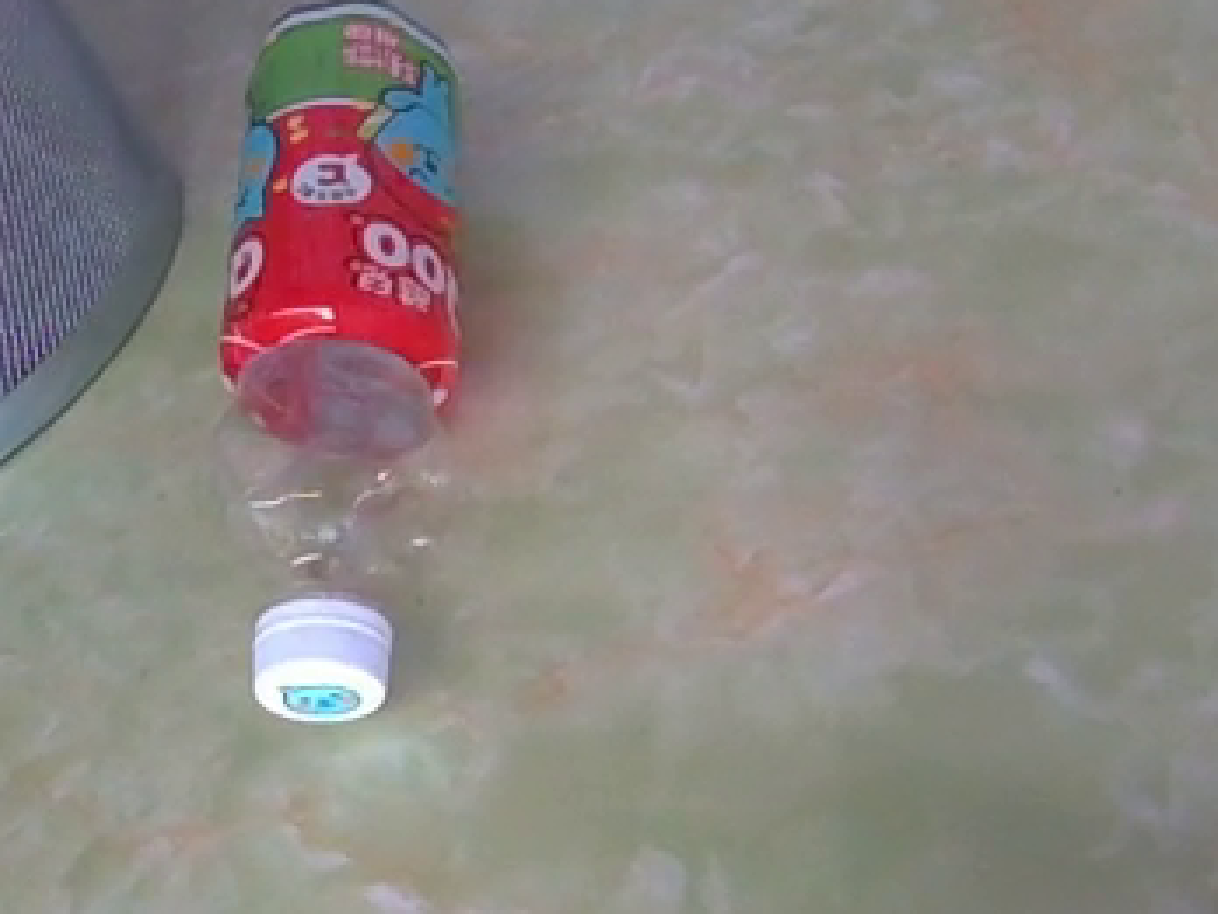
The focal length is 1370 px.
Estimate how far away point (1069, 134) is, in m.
0.36
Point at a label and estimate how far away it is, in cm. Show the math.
Pixel: (341, 250)
Opposite edges: (239, 189), (451, 206)
Size in the image = √((451 - 239)² + (206 - 189)²) = 213 px
Actual size ≈ 5.6 cm
Distance = focal length × actual size / size in the image = 1370 × 5.6 / 213 = 36.0 cm
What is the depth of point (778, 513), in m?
0.32
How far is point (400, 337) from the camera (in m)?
0.34
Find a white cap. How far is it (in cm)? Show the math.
Pixel: (316, 646)
Opposite edges: (257, 660), (390, 660)
Size in the image = 390 - 257 = 133 px
Actual size ≈ 2.9 cm
Distance = focal length × actual size / size in the image = 1370 × 2.9 / 133 = 29.9 cm
